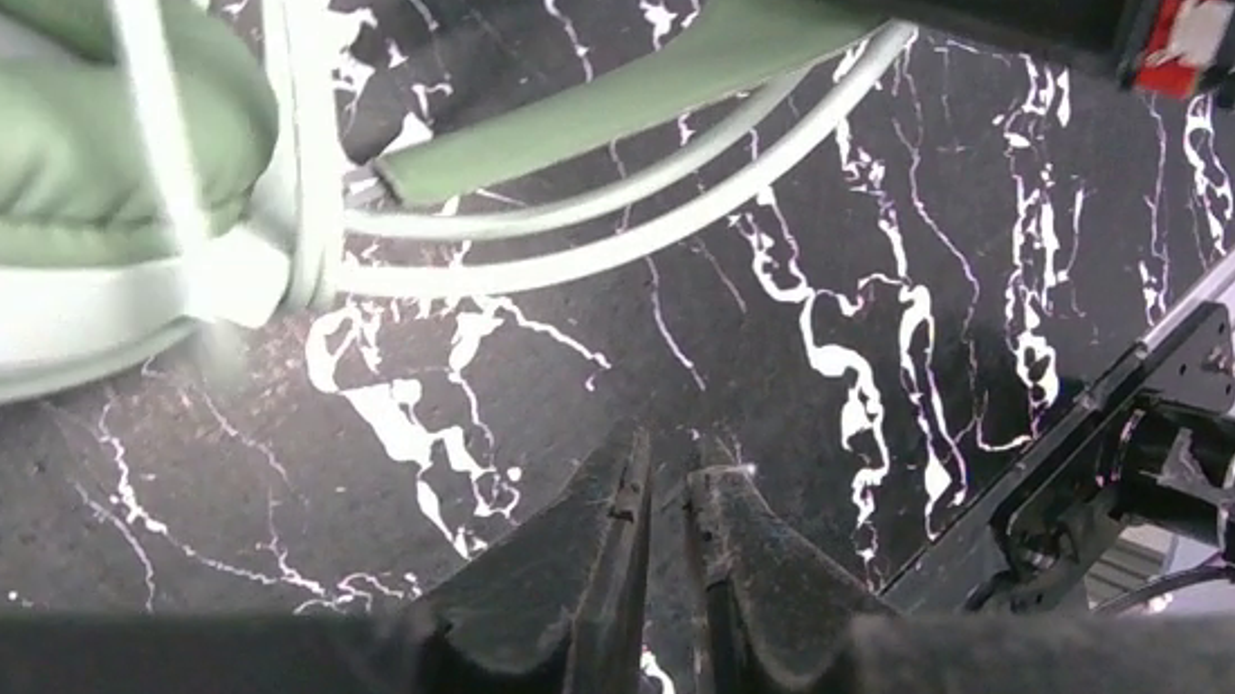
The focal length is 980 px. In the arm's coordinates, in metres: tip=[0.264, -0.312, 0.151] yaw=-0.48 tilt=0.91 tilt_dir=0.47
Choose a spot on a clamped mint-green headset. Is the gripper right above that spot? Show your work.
Clamped mint-green headset: at (43, 178)
Going straight down, the gripper lands at: (363, 326)
Gap right in the picture ≈ -0.076 m
Gap up in the picture ≈ 0.042 m
Picture right, in the arm's axes = (cos(yaw), sin(yaw)) = (cos(-0.48), sin(-0.48)) = (0.887, -0.462)
Picture up, in the arm's axes = (-sin(yaw), cos(yaw)) = (0.462, 0.887)
Move = gap right · picture right + gap up · picture up = -0.076 · (0.887, -0.462) + 0.042 · (0.462, 0.887) = (-0.048, 0.072) m
Target = tip + move = (0.264, -0.312) + (-0.048, 0.072) = (0.216, -0.240) m
Length of the move = √((-0.048)² + 0.072²) = 0.087 m
Lined up (within 0.02 m)? 0.087 ≥ 0.02, so no
